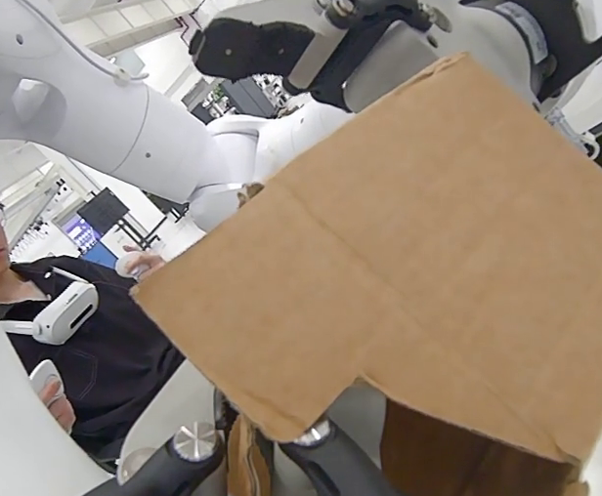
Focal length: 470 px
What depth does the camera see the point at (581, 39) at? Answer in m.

Roughly 0.215 metres

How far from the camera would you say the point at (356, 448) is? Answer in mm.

Roughly 77 millimetres

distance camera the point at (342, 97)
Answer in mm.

Roughly 201 millimetres

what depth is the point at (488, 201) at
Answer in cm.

Roughly 10.8 centimetres

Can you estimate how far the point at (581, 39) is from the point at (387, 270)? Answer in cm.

Roughly 18.4 centimetres

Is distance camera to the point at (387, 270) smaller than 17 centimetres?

Yes

